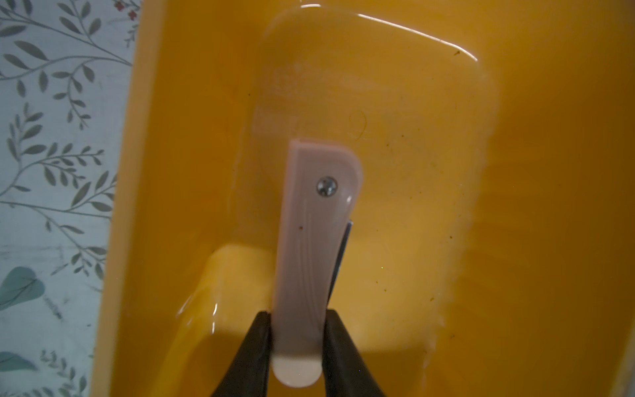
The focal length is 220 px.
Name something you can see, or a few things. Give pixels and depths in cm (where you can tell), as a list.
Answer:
- peach-pink knife [309, 240]
- yellow bin [533, 206]: 10.0 cm

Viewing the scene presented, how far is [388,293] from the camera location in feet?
0.417

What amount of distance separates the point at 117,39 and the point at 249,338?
0.142 meters

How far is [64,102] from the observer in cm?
11.0

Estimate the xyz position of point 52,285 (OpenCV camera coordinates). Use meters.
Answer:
(-0.133, 0.044, 0.119)

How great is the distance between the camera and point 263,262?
11.8 cm

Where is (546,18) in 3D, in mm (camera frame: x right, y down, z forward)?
(102, -70, 93)

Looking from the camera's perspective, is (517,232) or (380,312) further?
(380,312)

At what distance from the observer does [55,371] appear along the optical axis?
0.123m

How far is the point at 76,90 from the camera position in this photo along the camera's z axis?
4.34 inches

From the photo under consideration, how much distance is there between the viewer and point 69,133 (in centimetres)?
11.2

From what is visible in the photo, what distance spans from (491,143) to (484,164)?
0.010 meters

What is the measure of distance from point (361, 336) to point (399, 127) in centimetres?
11.0

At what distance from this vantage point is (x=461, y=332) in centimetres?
12.1

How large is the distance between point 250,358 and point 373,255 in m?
0.079

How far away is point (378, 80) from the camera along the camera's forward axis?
4.34 inches

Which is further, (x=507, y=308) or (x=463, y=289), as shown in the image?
(x=463, y=289)
